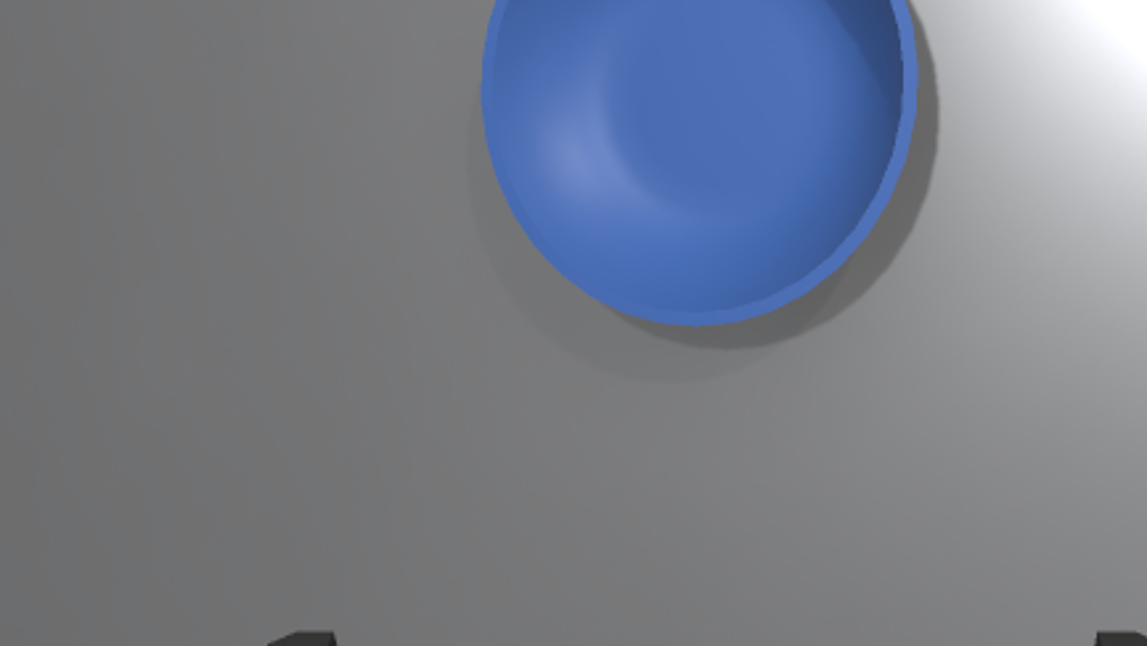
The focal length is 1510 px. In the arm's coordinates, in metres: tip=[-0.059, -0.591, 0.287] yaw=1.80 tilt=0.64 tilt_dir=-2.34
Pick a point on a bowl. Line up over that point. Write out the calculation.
Bowl: at (700, 83)
Spot straight below the gripper: (1091, 384)
Error right in the picture ~ -0.088 m
Error up in the picture ~ 0.065 m
Picture right, in the arm's axes = (cos(yaw), sin(yaw)) = (cos(1.80), sin(1.80)) = (-0.227, 0.974)
Picture up, in the arm's axes = (-sin(yaw), cos(yaw)) = (-0.974, -0.227)
Move = error right * picture right + error up * picture up = -0.088 * (-0.227, 0.974) + 0.065 * (-0.974, -0.227) = (-0.043, -0.100) m
Target = tip + move = (-0.059, -0.591) + (-0.043, -0.100) = (-0.102, -0.691) m
Length of the move = sqrt((-0.043)**2 + (-0.100)**2) = 0.109 m
Lined up already (within 0.02 m)? 0.109 >= 0.02, so no
